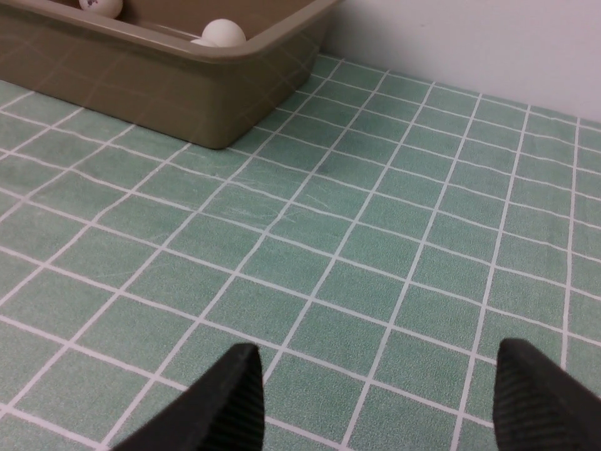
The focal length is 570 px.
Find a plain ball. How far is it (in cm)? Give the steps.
Location: (223, 33)
Edge pixels: (203, 32), (243, 32)
Size in pixels = 243 - 203 = 40 px
True size: about 3.6 cm
Distance = focal length * true size / size in pixels = 570 * 3.6 / 40 = 51.3 cm
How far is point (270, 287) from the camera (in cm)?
32.9
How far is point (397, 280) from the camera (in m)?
0.348
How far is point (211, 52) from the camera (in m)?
0.353
